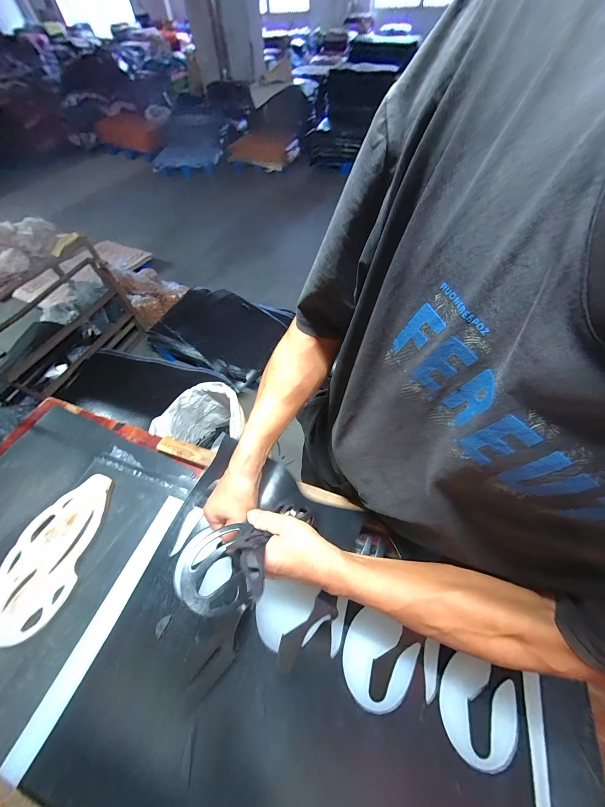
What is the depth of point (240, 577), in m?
0.29
